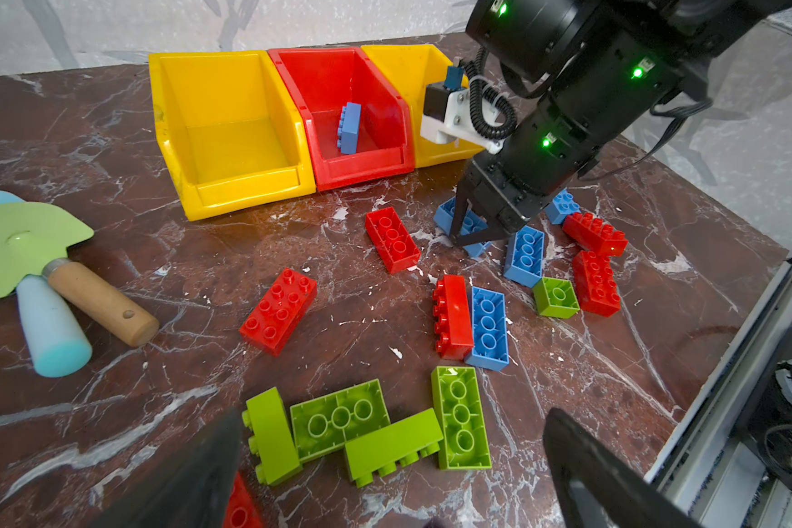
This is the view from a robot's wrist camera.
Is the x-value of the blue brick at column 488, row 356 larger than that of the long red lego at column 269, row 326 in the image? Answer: yes
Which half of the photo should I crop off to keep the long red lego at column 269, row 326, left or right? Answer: right
